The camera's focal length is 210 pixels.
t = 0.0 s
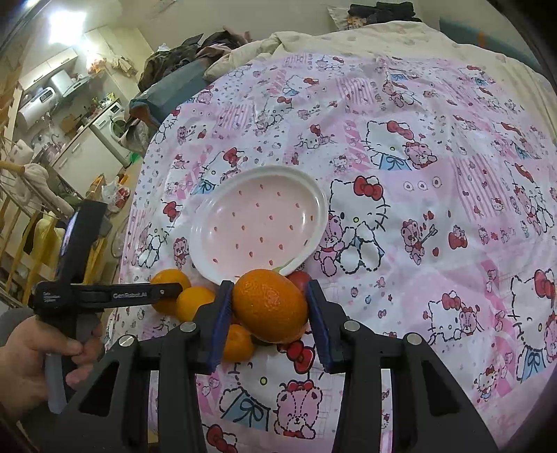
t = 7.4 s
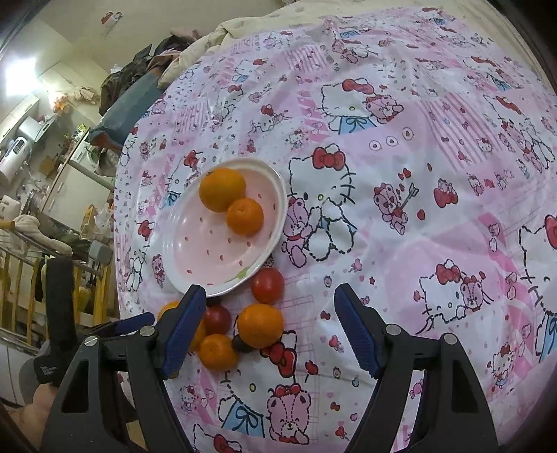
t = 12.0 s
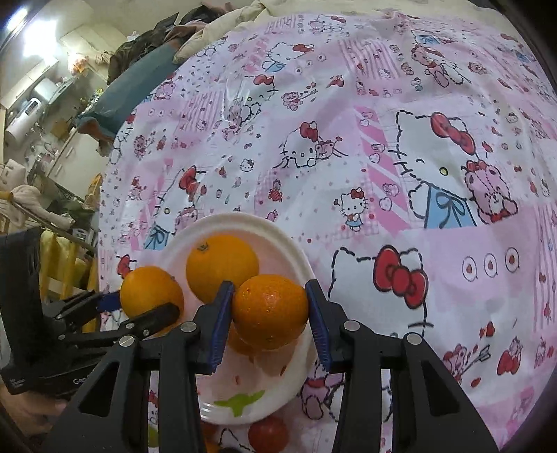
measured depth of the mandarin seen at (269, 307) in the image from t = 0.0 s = 4 in
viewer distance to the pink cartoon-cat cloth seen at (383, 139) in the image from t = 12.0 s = 7 in
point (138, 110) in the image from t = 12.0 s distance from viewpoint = 14 in
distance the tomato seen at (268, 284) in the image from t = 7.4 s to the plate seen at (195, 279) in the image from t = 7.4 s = 4 in
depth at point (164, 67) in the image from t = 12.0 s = 18 in
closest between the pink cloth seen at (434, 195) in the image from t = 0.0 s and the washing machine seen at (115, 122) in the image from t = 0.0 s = the pink cloth
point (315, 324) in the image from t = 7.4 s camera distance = 7 in
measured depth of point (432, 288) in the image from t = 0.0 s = 7 in
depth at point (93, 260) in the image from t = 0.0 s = 42 in
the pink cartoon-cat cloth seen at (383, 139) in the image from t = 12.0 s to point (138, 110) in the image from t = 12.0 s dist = 18 in
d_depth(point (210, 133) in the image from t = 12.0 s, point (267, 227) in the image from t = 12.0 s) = 5 in
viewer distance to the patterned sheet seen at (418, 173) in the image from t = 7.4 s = 7 in
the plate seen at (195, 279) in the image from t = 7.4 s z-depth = 10 in
